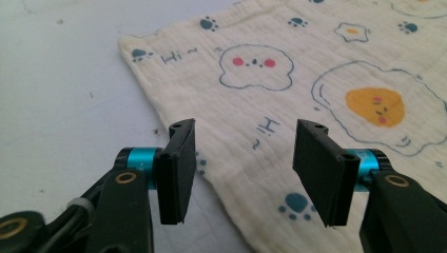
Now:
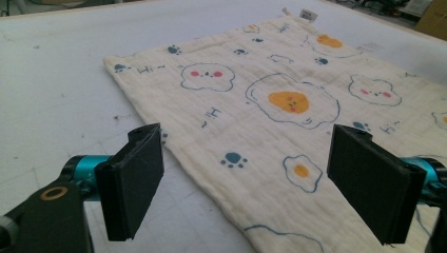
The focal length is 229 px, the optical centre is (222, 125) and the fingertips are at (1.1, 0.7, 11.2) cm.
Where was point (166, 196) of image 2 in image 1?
out of view
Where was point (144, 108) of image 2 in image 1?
[172, 117]
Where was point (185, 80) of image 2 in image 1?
[224, 73]
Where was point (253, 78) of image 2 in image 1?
[320, 67]
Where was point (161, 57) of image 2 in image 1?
[192, 36]
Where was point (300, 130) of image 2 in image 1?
[395, 157]
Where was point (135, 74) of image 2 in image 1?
[158, 63]
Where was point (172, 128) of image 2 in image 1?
[211, 149]
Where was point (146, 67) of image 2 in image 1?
[172, 54]
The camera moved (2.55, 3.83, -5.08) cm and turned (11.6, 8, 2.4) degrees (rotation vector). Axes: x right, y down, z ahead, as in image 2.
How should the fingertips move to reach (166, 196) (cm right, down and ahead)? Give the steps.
Match in image 1: out of view, so can't triangulate
Depth by eye ~ 13.8 cm
Right of the camera = (x - centre x) * depth / focal length = (166 - 222) * 13.8 / 229 = -3.4 cm
Down from the camera = (y - centre y) * depth / focal length = (196 - 125) * 13.8 / 229 = 4.3 cm
From the fingertips = (right, down, depth) - fingertips = (-3.4, 4.3, 13.8) - (1.1, 0.7, 11.2) = (-4.5, 3.6, 2.6) cm
Would closing now pinch that exact spot? no
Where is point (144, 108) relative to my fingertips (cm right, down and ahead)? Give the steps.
Match in image 1: (172, 117)
Lens distortion: small
Without the rotation = (172, 117) rotated by (-11.6, -8, -2.4) degrees = (137, 167)
Shift in y = 167 - 108 = 59 px
Pixels from centre = 167 - 125 = 42 px
Depth = (focal length * move down - pixels from centre * move ahead) / shift = (229 * 3.83 - 42 * (-5.08)) / 59 = (877.07 - (-213.36)) / 59 = 1090.43 / 59 = 18.5 cm
Right of the camera = (x - centre x) * depth / focal length = (144 - 222) * 18.5 / 229 = -6.3 cm
Down from the camera = (y - centre y) * depth / focal length = (108 - 125) * 18.5 / 229 = -1.4 cm
From the fingertips = (right, down, depth) - fingertips = (-6.3, -1.4, 18.5) - (1.1, 0.7, 11.2) = (-7.4, -2.1, 7.3) cm
Would closing now pinch that exact spot? no
